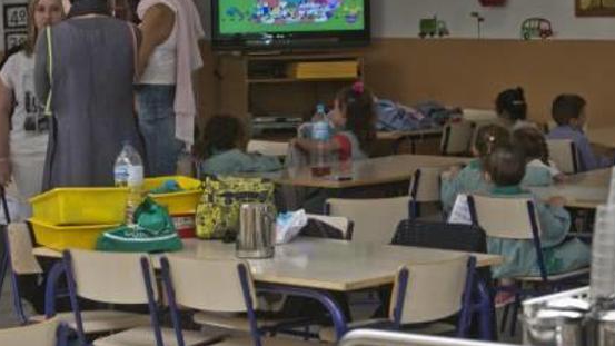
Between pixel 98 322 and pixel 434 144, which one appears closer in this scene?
pixel 98 322

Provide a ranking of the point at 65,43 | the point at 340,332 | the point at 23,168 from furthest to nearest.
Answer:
the point at 23,168 → the point at 65,43 → the point at 340,332

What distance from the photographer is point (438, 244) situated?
23.1 ft

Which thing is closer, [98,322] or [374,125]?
[98,322]

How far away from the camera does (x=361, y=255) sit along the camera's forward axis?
661 centimetres

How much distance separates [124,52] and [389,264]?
2007 mm

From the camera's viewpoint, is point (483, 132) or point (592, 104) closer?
point (483, 132)

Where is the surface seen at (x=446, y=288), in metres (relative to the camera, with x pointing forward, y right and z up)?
(6.16, 0.45, -0.38)

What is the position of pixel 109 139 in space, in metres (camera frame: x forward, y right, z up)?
(7.87, -0.82, 0.14)

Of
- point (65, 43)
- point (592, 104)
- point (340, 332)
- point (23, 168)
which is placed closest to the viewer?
point (340, 332)

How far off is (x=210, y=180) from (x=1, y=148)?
6.77ft

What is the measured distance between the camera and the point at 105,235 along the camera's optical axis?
22.5 ft

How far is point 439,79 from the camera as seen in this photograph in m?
14.3

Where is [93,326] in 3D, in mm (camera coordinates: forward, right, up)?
(6984, -786, -565)

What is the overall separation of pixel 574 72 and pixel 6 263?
16.2 ft

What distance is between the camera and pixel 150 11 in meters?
8.43

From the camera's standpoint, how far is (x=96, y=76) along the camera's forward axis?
7.83 meters

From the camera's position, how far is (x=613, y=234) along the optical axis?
166 inches

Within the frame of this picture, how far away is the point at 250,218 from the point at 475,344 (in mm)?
2994

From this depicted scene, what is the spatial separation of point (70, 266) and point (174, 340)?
45cm

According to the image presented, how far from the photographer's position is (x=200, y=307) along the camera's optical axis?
6.31 m

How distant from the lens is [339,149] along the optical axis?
10.2 meters

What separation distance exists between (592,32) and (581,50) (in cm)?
15
